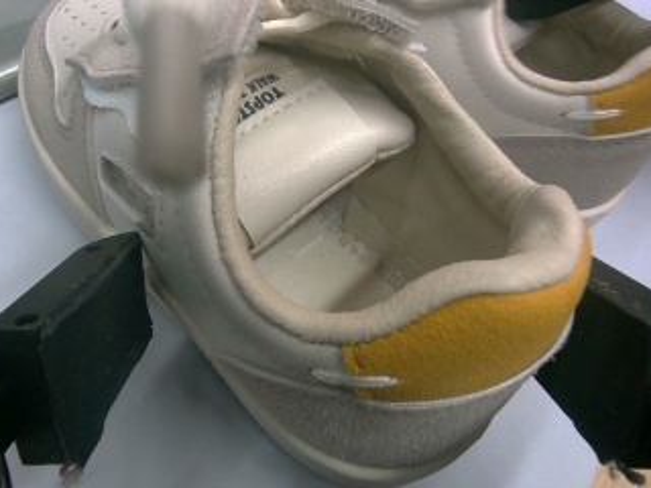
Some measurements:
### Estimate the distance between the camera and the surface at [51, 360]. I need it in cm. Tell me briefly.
The scene depth at the surface at [51, 360] is 5.8 centimeters.

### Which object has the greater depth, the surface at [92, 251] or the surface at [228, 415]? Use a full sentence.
Looking at the surface at [92, 251] and the surface at [228, 415], the one further back is the surface at [228, 415].

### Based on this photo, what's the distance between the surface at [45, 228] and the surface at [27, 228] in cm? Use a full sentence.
A string stretched from the surface at [45, 228] to the surface at [27, 228] would measure 0.5 centimeters.

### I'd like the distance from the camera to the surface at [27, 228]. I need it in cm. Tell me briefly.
The surface at [27, 228] sits 11.8 centimeters from the camera.

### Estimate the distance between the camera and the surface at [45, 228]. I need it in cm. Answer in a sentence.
The distance from the camera to the surface at [45, 228] comes out to 11.9 centimeters.

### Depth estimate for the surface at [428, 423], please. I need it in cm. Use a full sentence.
The z-distance from the camera to the surface at [428, 423] is 6.8 centimeters.

